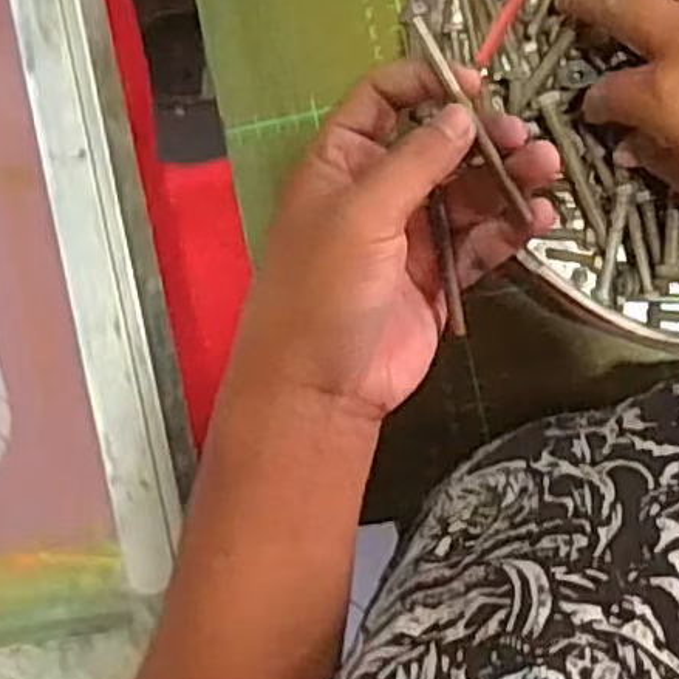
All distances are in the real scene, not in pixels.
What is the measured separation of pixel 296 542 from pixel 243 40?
247mm

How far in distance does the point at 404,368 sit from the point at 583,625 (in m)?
0.10

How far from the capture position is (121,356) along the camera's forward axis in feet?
1.50

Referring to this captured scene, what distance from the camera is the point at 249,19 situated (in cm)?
44.1

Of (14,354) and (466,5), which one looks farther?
(14,354)

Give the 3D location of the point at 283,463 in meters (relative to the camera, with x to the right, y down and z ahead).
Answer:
(-0.016, 0.038, 0.306)

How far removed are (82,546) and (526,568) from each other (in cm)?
29.3

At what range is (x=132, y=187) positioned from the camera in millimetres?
455

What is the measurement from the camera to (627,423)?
1.079 feet

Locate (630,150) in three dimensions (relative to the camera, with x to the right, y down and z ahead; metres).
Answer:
(0.120, -0.078, 0.363)

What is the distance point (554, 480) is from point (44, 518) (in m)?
0.30

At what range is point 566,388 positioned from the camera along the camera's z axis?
437 mm

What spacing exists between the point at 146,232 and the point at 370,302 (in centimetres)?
20.1

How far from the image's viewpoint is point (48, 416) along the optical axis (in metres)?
0.50

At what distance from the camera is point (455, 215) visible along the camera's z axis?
33.1 cm

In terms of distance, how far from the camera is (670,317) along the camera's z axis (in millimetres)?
401

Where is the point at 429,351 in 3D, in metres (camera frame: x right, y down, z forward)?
(0.032, 0.004, 0.327)

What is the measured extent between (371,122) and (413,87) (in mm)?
20

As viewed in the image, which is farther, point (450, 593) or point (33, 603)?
point (33, 603)

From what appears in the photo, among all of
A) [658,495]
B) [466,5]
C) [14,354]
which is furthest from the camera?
[14,354]

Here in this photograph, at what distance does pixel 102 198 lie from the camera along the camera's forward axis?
0.45 m

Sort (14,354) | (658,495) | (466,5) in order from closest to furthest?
(658,495)
(466,5)
(14,354)
